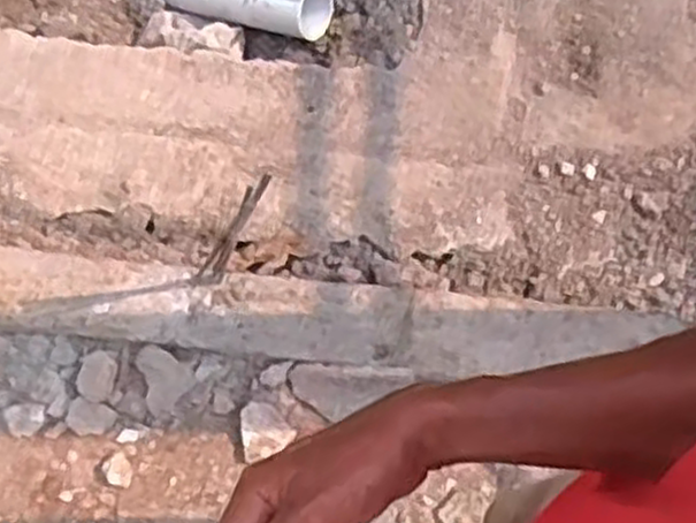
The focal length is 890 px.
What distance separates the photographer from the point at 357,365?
4.823 feet

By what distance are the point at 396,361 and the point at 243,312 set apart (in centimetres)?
26.2

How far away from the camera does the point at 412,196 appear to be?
163.3cm

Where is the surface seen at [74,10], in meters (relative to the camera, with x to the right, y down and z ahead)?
(-0.568, -0.519, 1.767)

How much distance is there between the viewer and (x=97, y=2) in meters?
1.824

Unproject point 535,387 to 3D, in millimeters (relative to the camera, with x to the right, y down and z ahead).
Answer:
(95, 64, 477)

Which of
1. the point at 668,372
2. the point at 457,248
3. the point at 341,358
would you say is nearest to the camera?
the point at 668,372

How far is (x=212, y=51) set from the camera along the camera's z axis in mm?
1723

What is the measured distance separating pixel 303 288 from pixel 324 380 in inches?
6.20

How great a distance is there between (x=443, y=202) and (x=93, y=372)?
0.684m

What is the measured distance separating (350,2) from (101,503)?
1085mm

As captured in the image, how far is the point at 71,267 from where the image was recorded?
1.471 metres

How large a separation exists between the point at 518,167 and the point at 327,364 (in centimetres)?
52.8

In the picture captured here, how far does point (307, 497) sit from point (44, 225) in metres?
1.232

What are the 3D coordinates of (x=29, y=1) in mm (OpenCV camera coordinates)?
(-659, -535, 1749)

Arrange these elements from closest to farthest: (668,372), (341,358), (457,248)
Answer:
(668,372) → (341,358) → (457,248)

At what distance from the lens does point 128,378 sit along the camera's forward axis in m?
1.435

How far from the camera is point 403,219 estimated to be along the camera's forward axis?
1.623 meters

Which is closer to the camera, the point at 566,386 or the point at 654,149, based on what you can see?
the point at 566,386

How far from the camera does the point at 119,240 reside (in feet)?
5.196

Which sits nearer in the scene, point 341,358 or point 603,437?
point 603,437

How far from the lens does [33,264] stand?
146.2 centimetres
